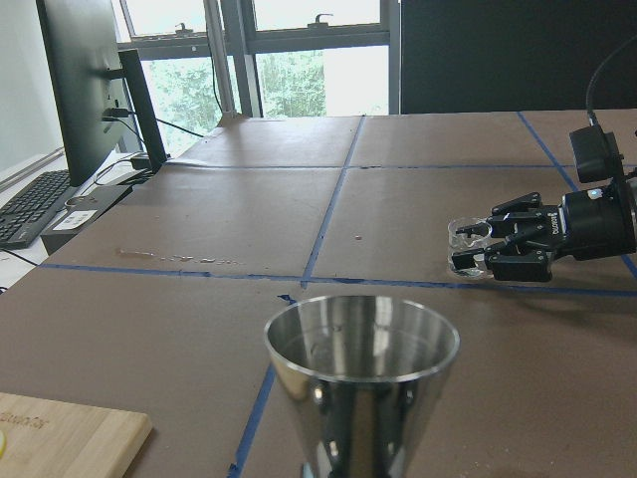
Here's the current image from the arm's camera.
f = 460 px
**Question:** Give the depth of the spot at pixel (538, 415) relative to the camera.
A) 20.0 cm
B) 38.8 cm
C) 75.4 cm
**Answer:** B

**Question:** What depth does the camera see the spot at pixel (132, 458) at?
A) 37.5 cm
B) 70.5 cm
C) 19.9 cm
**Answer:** A

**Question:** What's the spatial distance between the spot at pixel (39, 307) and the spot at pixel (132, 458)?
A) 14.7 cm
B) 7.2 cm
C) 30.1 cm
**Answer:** C

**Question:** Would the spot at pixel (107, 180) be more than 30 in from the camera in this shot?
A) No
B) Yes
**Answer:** B

